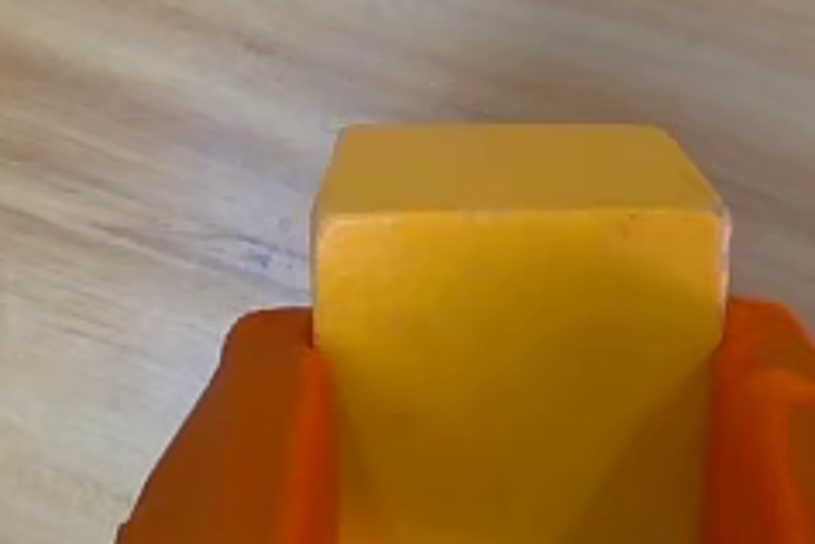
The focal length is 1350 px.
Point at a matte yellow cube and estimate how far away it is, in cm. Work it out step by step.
Location: (514, 280)
Edges: (328, 359), (710, 359)
Size in the image = 710 − 328 = 382 px
True size ≈ 3.9 cm
Depth = focal length × true size ÷ size in the image = 1350 × 3.9 ÷ 382 = 13.8 cm
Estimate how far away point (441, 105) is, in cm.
25.0
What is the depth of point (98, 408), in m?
0.264
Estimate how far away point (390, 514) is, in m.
0.141
